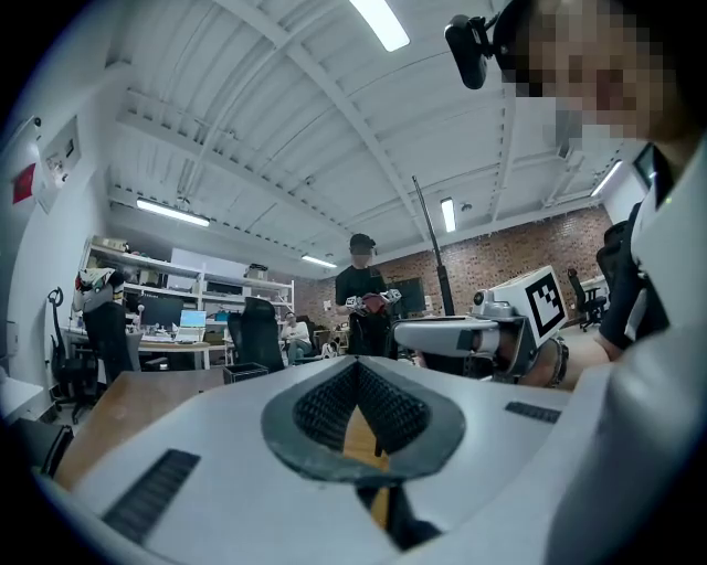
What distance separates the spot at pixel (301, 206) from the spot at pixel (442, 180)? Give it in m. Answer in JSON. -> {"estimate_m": 2.45}
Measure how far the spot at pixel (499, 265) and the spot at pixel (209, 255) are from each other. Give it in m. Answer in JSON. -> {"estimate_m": 6.70}
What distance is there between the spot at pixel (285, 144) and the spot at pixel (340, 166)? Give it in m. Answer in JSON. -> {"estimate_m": 0.79}
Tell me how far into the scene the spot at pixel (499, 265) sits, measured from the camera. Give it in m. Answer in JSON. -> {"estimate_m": 3.30}
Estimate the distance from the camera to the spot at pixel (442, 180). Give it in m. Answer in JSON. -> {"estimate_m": 2.37}
